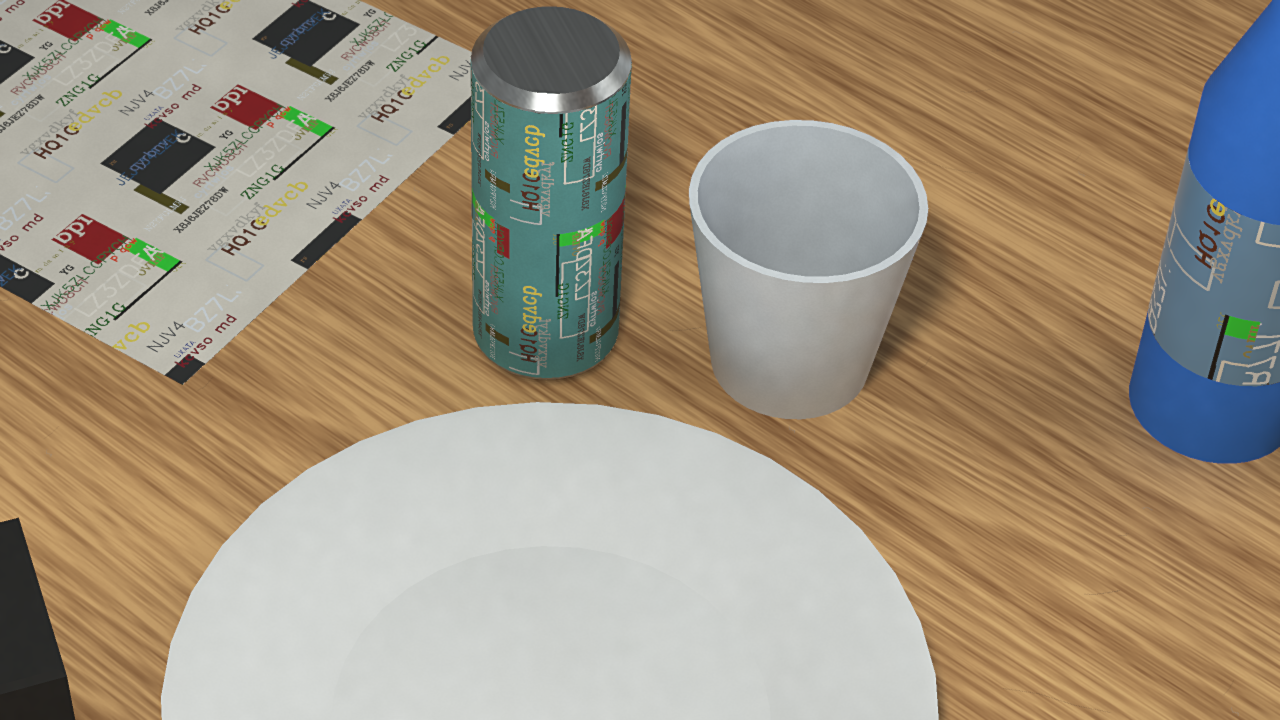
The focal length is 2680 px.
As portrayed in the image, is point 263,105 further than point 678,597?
Yes

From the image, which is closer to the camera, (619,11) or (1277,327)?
(1277,327)

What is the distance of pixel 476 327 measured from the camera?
0.961 m

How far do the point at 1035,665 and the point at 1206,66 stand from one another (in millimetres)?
327

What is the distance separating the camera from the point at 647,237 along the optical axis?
1.015 m

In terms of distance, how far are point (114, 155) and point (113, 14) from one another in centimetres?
8.6

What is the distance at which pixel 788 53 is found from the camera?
43.06 inches

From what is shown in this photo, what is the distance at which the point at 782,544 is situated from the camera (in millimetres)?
894

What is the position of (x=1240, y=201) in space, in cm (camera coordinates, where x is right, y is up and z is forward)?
(19.4, 5.1, 86.3)

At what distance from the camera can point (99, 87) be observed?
3.484 feet

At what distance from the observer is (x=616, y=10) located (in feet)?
3.637

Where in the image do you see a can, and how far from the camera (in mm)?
(548,190), 890 mm

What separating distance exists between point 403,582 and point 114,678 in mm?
99

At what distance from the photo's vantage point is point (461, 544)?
35.40 inches

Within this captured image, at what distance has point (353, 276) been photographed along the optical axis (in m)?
0.994

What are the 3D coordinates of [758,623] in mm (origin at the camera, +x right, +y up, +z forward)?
(39, -87, 880)

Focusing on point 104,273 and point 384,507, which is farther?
point 104,273

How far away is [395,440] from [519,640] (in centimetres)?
8.7
